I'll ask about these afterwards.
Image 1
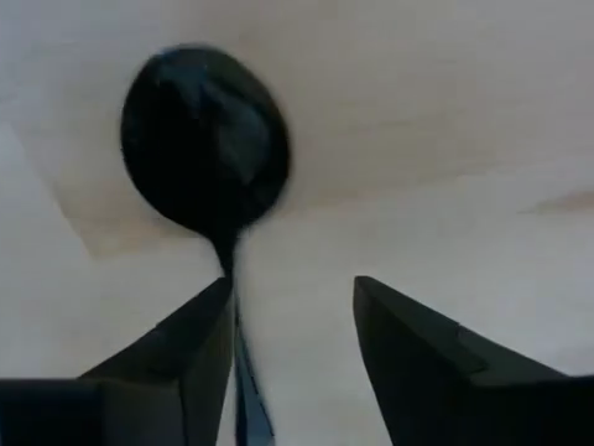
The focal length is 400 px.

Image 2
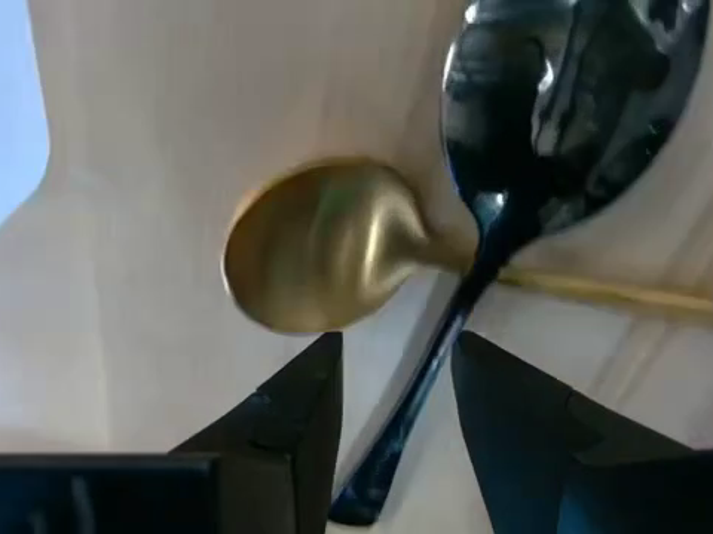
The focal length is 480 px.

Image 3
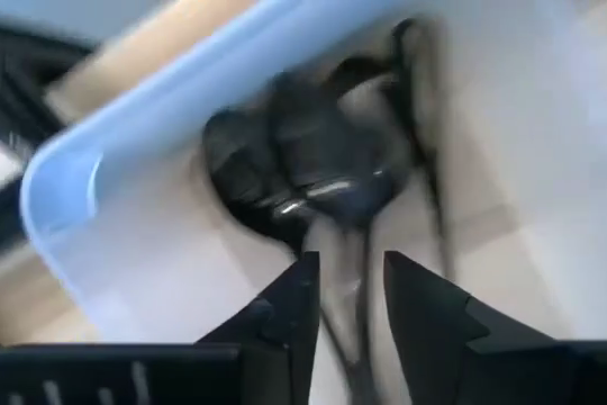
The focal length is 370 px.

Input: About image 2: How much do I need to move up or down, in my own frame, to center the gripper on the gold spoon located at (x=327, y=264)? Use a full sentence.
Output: Viewed through the wrist-mounted camera, the gold spoon located at (x=327, y=264) is displaced vertically from the gripper's boresight by 0.025 m up.
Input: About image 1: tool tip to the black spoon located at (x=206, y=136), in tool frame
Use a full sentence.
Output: Relative to the jaws and in their own frame, the black spoon located at (x=206, y=136) is 0.024 m left, 0.042 m up and 0.004 m forward.
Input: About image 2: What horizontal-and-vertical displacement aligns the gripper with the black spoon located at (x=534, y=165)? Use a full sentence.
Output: To line the gripper up with the black spoon located at (x=534, y=165), it should move 0.019 m right and 0.045 m up.
